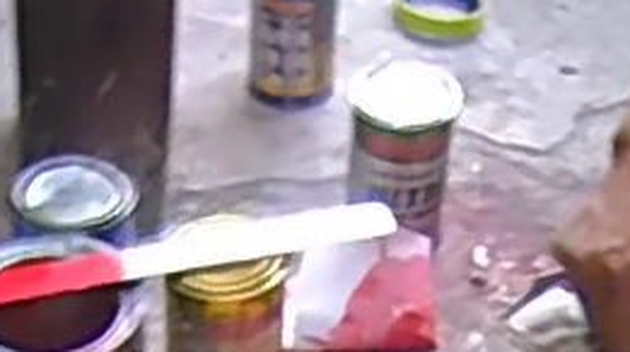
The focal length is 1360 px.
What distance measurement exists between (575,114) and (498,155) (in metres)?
0.088

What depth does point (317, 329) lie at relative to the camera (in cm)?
87.9

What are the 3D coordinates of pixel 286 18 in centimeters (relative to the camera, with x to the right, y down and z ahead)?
(-2.2, -12.2, 104.6)

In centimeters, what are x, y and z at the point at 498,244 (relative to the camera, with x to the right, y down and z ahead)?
(13.5, 5.1, 100.2)

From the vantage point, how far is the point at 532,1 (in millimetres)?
1250

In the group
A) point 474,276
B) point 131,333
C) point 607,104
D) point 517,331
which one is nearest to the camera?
point 131,333

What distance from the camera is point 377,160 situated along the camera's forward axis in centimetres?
91.8

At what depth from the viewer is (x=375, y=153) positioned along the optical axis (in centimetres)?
91.5

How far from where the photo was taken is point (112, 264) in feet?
2.521

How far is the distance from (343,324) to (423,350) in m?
0.059

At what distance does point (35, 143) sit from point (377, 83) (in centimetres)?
22.9

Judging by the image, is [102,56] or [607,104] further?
[607,104]

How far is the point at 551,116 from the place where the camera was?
1112 millimetres

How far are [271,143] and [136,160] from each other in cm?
15.8

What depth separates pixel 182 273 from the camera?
0.769 m

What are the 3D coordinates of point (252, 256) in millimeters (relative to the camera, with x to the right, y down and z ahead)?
(-36, 46, 784)

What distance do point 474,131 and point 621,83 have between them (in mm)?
154

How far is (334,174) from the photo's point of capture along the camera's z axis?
1.037 metres

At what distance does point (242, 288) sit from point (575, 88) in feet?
1.569

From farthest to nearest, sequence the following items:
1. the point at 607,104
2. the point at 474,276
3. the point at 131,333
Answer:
the point at 607,104 → the point at 474,276 → the point at 131,333

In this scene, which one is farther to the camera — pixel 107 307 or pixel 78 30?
pixel 78 30

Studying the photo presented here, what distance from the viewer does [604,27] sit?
1.216m
